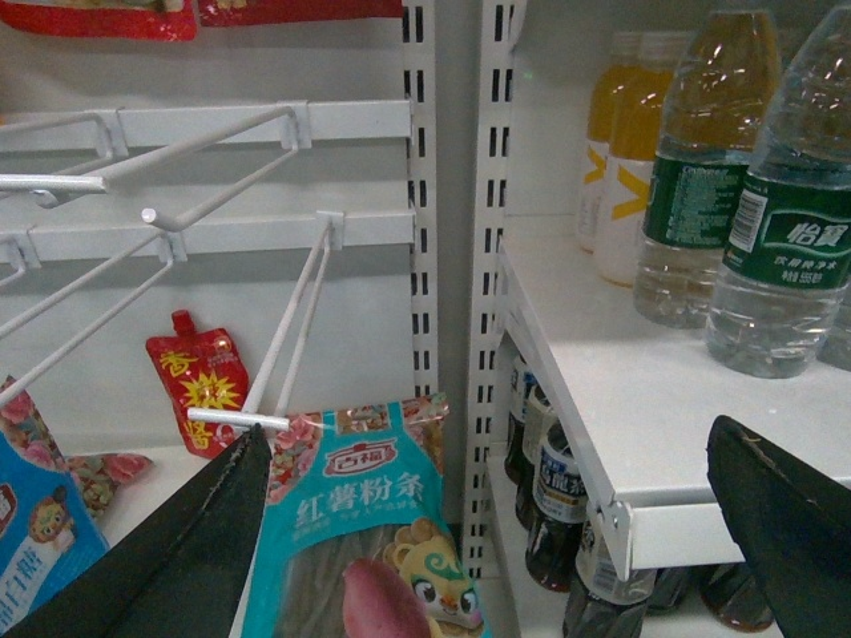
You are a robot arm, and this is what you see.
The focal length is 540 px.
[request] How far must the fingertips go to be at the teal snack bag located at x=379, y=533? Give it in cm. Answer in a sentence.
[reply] The gap is 39.1 centimeters.
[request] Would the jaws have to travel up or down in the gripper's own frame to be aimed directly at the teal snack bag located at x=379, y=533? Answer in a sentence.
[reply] Go down.
